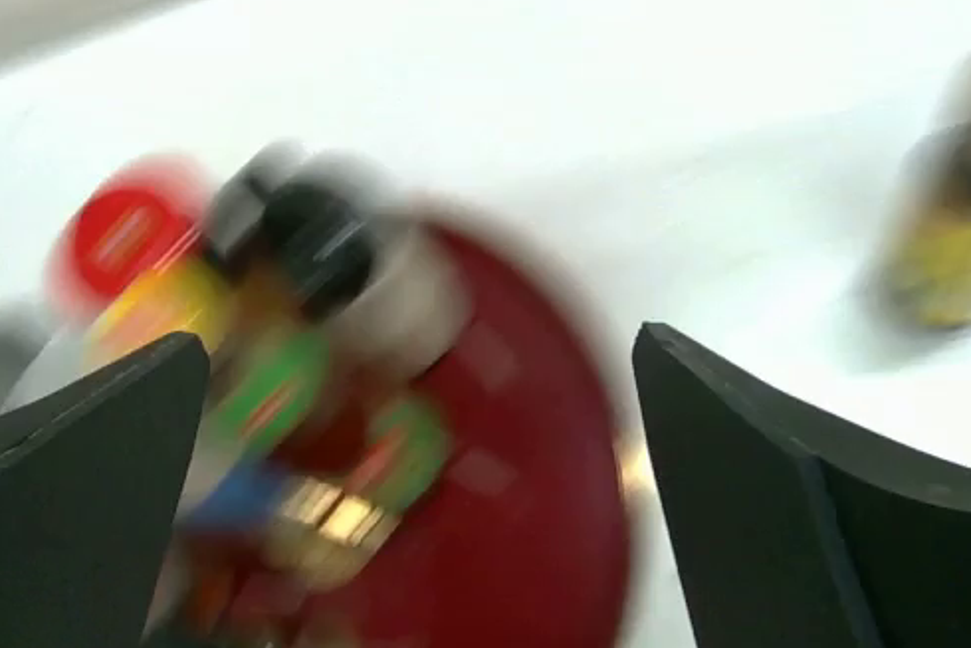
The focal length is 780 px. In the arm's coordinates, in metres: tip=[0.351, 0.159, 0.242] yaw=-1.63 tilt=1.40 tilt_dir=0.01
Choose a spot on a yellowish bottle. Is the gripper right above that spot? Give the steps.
Yellowish bottle: at (968, 211)
Where the gripper would land: (612, 524)
Gap right in the picture ~ 0.134 m
Gap up in the picture ~ 0.068 m
Picture right, in the arm's axes = (cos(yaw), sin(yaw)) = (cos(-1.63), sin(-1.63)) = (-0.059, -0.998)
Picture up, in the arm's axes = (-sin(yaw), cos(yaw)) = (0.998, -0.059)
Move = gap right * picture right + gap up * picture up = 0.134 * (-0.059, -0.998) + 0.068 * (0.998, -0.059) = (0.060, -0.138) m
New position = tip + move = (0.351, 0.159) + (0.060, -0.138) = (0.411, 0.021) m
Length of the move = sqrt(0.060**2 + (-0.138)**2) = 0.150 m
Lined up (within 0.02 m)? 0.150 >= 0.02, so no
